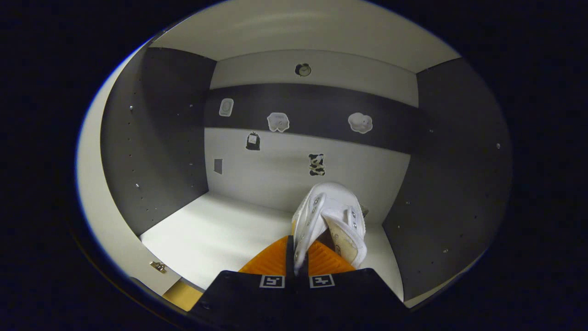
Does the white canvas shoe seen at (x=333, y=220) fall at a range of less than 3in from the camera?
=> No.
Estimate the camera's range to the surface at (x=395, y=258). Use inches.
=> From the lens, the surface at (x=395, y=258) is about 7in away.
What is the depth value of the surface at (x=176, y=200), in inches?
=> The surface at (x=176, y=200) appears at a camera distance of 10in.
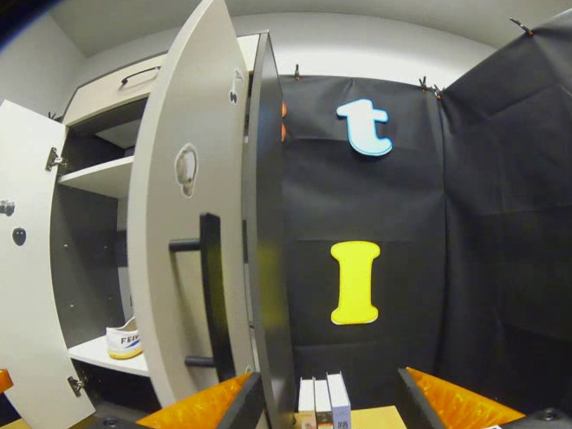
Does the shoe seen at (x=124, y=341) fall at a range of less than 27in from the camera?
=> Yes.
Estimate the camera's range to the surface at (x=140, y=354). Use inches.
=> From the lens, the surface at (x=140, y=354) is about 18in away.
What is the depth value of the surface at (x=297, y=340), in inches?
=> The surface at (x=297, y=340) appears at a camera distance of 31in.
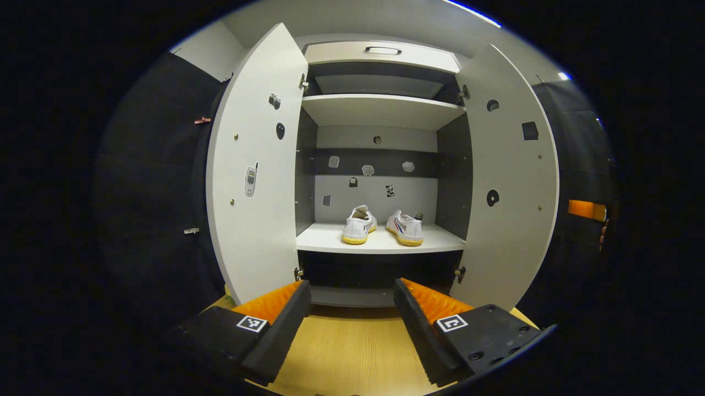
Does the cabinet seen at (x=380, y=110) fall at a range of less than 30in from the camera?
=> Yes.
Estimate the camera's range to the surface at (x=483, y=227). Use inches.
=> From the lens, the surface at (x=483, y=227) is about 13in away.
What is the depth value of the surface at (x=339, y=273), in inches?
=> The surface at (x=339, y=273) appears at a camera distance of 24in.
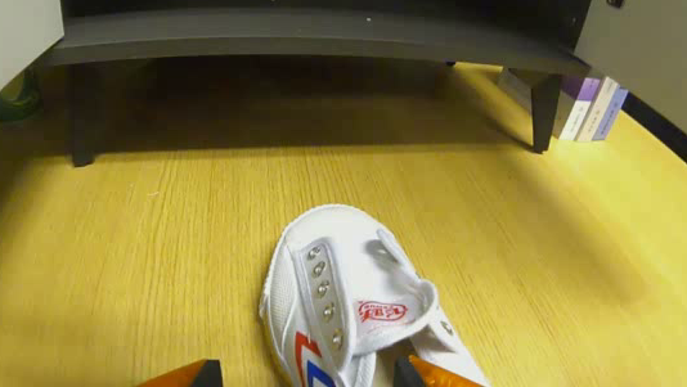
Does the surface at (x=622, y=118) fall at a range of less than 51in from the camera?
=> Yes.
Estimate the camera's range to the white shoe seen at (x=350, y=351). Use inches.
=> From the lens, the white shoe seen at (x=350, y=351) is about 6in away.
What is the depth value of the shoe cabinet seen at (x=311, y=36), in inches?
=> The shoe cabinet seen at (x=311, y=36) appears at a camera distance of 11in.
